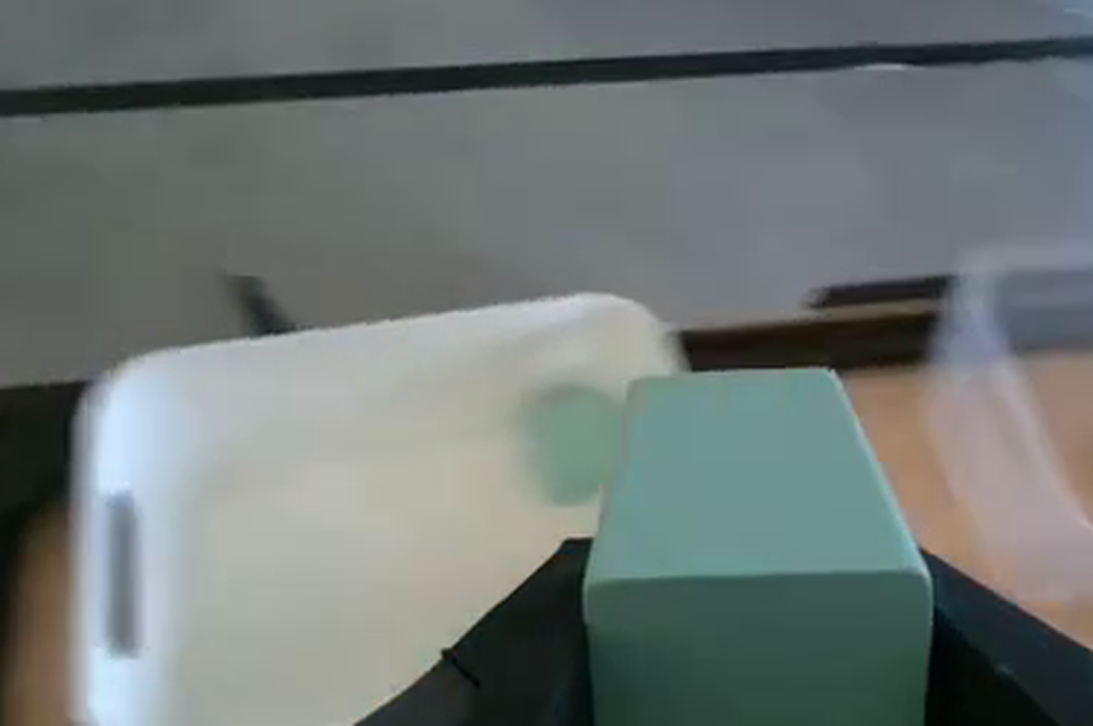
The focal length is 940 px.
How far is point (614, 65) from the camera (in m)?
1.88
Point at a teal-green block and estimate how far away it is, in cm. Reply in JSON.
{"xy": [754, 611], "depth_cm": 8.0}
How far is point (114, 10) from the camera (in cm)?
175.5
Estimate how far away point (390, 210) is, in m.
1.58
